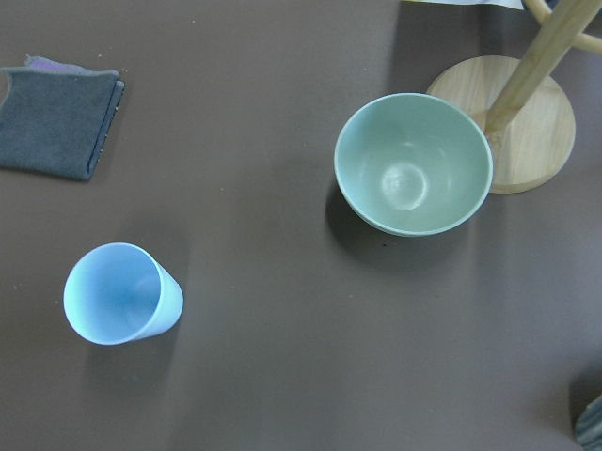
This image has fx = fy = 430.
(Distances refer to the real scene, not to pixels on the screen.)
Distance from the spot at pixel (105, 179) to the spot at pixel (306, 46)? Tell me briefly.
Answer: They're about 25.8 cm apart.
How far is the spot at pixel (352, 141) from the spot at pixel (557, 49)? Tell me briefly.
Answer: Straight line: 17.1 cm.
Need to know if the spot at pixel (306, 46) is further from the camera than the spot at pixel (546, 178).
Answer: yes
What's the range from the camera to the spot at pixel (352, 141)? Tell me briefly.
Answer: 40.0 cm from the camera.
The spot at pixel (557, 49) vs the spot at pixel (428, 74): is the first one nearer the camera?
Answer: yes
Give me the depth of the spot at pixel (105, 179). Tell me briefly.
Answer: Roughly 44.8 cm.
